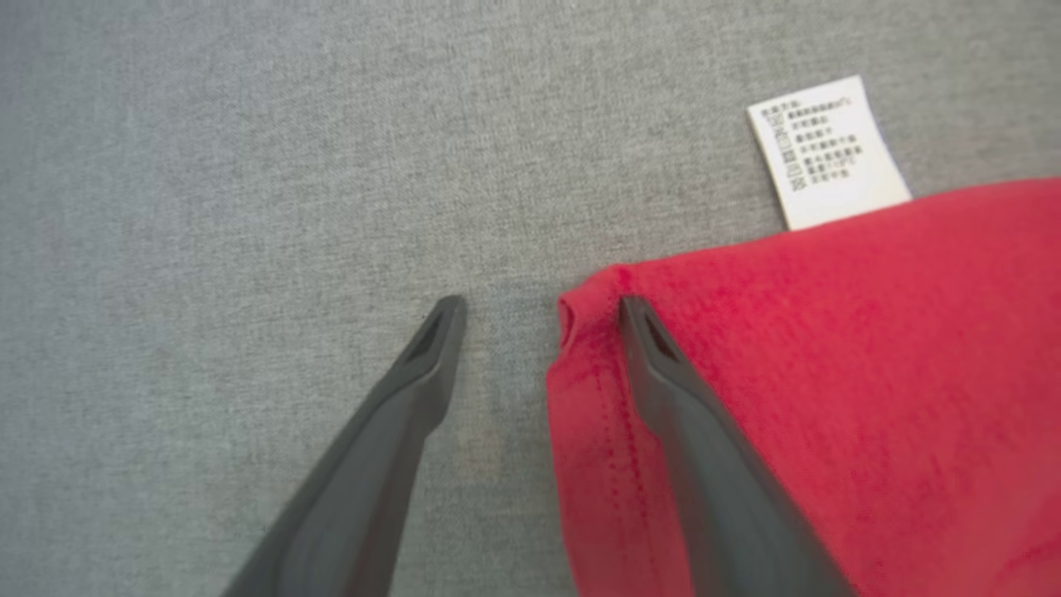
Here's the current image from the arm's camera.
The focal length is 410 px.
In reality, the label is 27 mm wide.
The label lies at roughly 91 mm from the camera.
